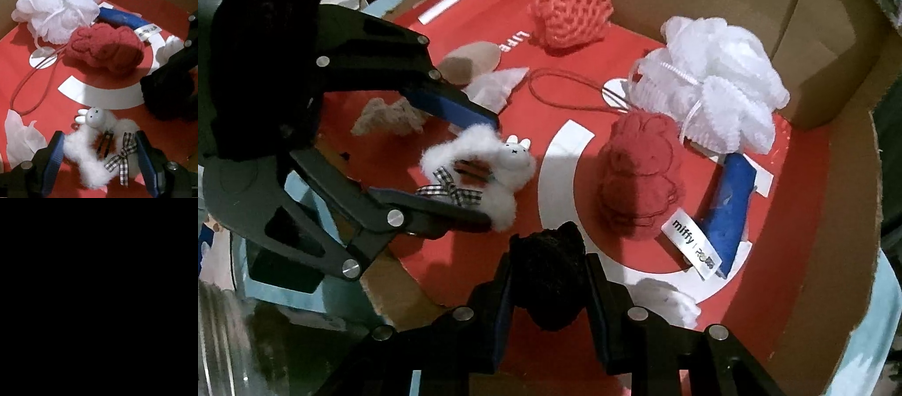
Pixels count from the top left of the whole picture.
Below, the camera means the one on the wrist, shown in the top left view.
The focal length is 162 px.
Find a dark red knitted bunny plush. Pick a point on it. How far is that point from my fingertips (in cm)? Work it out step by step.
Where the fingertips would meet: pixel (99, 135), depth ≈ 13.1 cm
Dark red knitted bunny plush: pixel (107, 48), depth ≈ 13.0 cm
Ahead = object depth - fingertip depth = 13.0 - 13.1 = -0.1 cm
Right of the fingertips ≈ 0.7 cm
Down from the fingertips ≈ -7.2 cm
Straight-line distance = √(ahead² + right² + down²) = √((-0.1)² + 0.7² + (-7.2)²) = 7.2 cm
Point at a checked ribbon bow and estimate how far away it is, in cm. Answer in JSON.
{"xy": [127, 145], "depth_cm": 10.2}
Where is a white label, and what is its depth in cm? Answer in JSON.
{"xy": [148, 31], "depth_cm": 14.3}
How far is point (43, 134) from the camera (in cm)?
12.9
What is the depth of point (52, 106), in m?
0.138
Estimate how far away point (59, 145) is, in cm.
9.5
